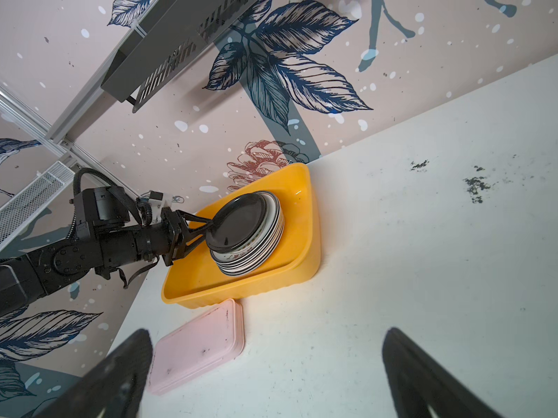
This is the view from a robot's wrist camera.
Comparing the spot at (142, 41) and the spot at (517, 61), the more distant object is the spot at (517, 61).
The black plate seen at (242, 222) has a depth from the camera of 492 mm.
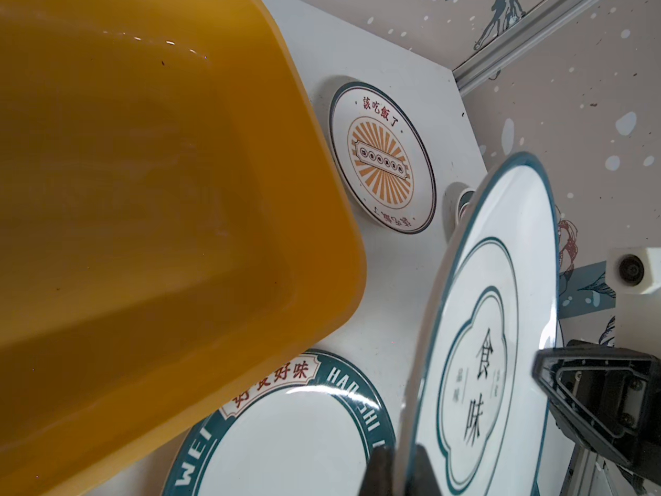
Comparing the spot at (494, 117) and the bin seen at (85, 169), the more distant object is the spot at (494, 117).
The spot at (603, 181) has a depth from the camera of 553 mm.
